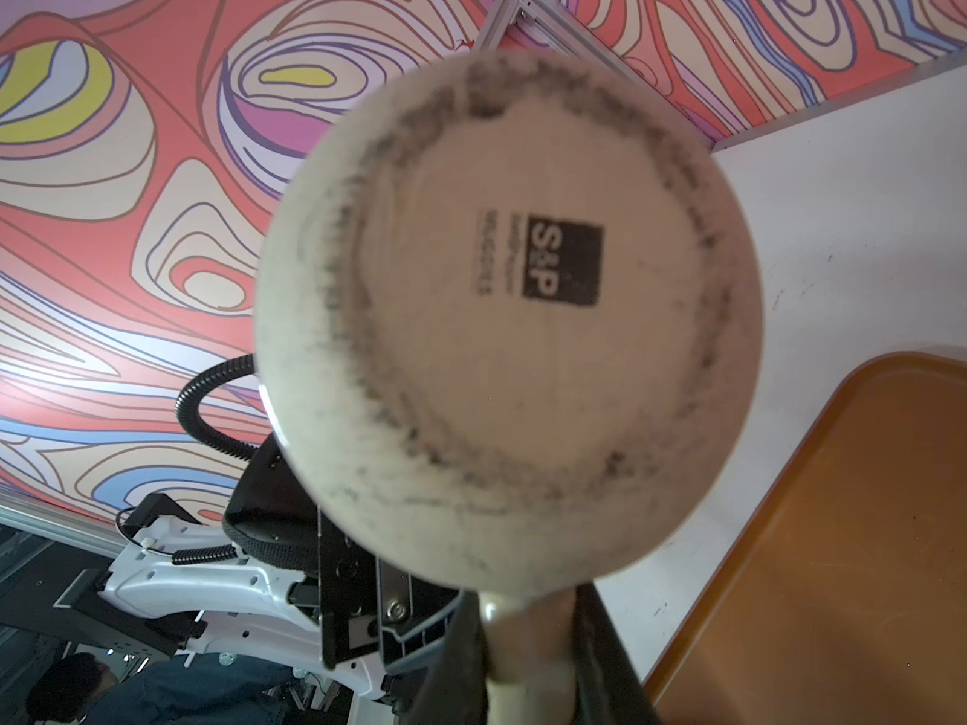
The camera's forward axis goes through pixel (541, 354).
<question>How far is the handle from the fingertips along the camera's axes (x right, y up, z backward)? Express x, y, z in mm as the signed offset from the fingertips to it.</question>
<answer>(2, 3, 23)</answer>
